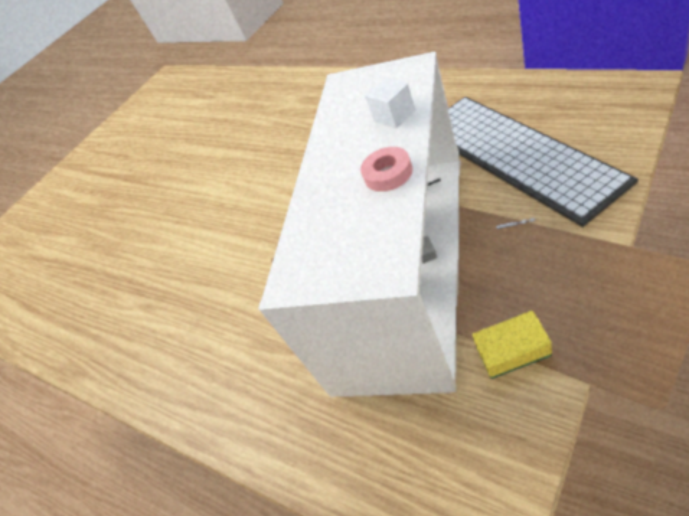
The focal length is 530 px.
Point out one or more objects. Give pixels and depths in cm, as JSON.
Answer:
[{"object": "sponge", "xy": [512, 345], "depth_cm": 70.3}, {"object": "block", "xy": [391, 103], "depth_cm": 74.5}, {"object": "keyboard", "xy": [536, 163], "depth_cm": 93.6}]

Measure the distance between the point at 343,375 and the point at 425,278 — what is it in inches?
8.86

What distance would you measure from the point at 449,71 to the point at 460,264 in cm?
59.3

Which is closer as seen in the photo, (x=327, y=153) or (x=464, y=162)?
(x=327, y=153)

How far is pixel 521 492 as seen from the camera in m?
0.616

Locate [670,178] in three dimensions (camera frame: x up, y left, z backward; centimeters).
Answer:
(26.0, -106.0, -165.6)

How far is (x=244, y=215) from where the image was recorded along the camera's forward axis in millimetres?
1155

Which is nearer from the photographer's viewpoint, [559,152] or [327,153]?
[327,153]

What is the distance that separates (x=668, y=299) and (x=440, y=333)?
0.321m

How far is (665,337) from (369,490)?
0.439 meters

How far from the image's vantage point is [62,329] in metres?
1.112

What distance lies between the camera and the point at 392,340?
2.116 feet

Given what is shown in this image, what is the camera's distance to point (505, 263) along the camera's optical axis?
839mm

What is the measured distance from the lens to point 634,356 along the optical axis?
2.195ft

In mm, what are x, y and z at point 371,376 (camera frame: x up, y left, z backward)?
(-164, -38, -727)

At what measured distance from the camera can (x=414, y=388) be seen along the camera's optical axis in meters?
0.736

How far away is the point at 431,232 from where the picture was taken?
923 millimetres

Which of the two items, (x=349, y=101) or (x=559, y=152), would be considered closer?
(x=349, y=101)
